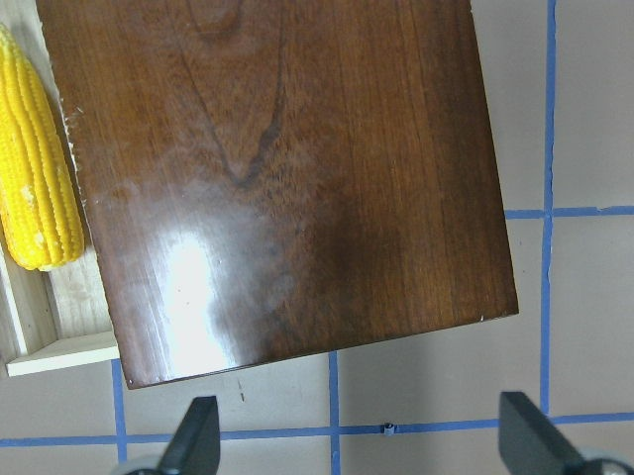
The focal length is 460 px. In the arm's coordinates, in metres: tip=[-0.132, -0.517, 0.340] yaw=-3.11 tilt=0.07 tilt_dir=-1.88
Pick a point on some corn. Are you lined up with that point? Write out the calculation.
Corn: pixel (38, 207)
Where the gripper would land: (336, 318)
Offset right in the image ≈ -0.209 m
Offset up in the image ≈ 0.078 m
Image right, in the arm's axes = (cos(yaw), sin(yaw)) = (cos(-3.11), sin(-3.11)) = (-1.000, -0.032)
Image up, in the arm's axes = (-sin(yaw), cos(yaw)) = (0.032, -1.000)
Move = offset right * image right + offset up * image up = -0.209 * (-1.000, -0.032) + 0.078 * (0.032, -1.000) = (0.211, -0.071) m
Target = tip + move = (-0.132, -0.517) + (0.211, -0.071) = (0.079, -0.588) m
Distance to move = sqrt(0.211^2 + (-0.071)^2) = 0.223 m
Lined up (within 0.02 m)? 0.223 >= 0.02, so no
